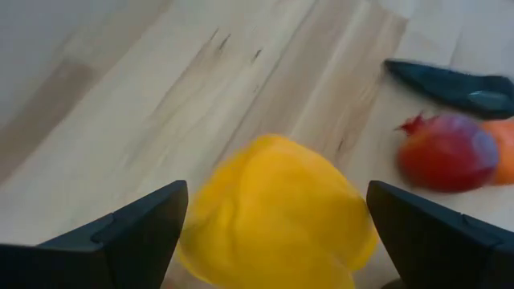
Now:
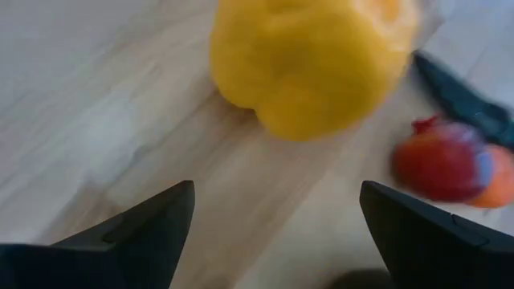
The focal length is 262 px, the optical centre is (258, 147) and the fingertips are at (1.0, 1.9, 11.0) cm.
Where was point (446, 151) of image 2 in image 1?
[441, 144]
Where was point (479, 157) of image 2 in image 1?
[476, 139]
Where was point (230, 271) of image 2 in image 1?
out of view
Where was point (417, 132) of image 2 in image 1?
[409, 133]
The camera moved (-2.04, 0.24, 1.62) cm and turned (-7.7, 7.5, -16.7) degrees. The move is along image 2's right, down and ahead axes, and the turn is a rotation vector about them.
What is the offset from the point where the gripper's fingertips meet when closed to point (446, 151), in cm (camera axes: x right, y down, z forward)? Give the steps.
In image 1: (441, 144)
Lens distortion: small
Without the rotation = (441, 144) rotated by (7.7, -7.5, 16.7) degrees = (393, 155)
Shift in x = 393 - 446 = -53 px
Pixels from centre = 393 - 258 = 135 px
Depth = (focal length * move right - pixels from centre * move ahead) / shift = (262 * (-2.04) - 135 * 1.62) / (-53) = (-534.48 - 218.7) / (-53) = -753.18 / (-53) = 14.2 cm
Right of the camera ≈ 10.4 cm
Down from the camera ≈ 0.2 cm
From the fingertips = (right, down, depth) - fingertips = (10.4, 0.2, 14.2) - (1.0, 1.9, 11.0) = (9.4, -1.7, 3.2) cm
Would the fingertips close on that exact spot? no
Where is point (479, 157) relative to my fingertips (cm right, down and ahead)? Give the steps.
In image 1: (476, 139)
Lens distortion: small
Without the rotation = (476, 139) rotated by (7.7, -7.5, 16.7) degrees = (422, 159)
Shift in x = 422 - 479 = -57 px
Pixels from centre = 422 - 258 = 164 px
Depth = (focal length * move right - pixels from centre * move ahead) / shift = (262 * (-2.04) - 164 * 1.62) / (-57) = (-534.48 - 265.68) / (-57) = -800.16 / (-57) = 14.0 cm
Right of the camera ≈ 12.0 cm
Down from the camera ≈ 0.6 cm
From the fingertips = (right, down, depth) - fingertips = (12.0, 0.6, 14.0) - (1.0, 1.9, 11.0) = (11.0, -1.3, 3.0) cm
Would the fingertips close on that exact spot? no
